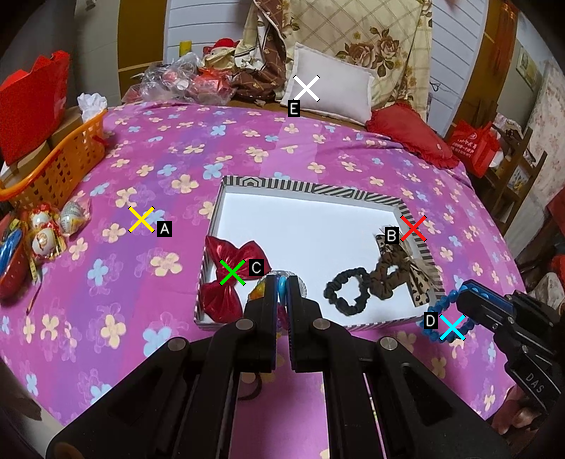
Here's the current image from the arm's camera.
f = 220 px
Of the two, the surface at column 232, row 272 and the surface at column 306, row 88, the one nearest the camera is the surface at column 232, row 272.
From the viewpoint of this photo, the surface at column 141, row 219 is 0.29 meters away.
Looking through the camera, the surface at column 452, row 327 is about 0.24 meters away.
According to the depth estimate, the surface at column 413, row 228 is 0.33 meters from the camera.
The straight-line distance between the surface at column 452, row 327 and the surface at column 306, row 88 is 0.94 meters.
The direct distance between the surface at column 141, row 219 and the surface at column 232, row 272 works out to 0.18 meters.
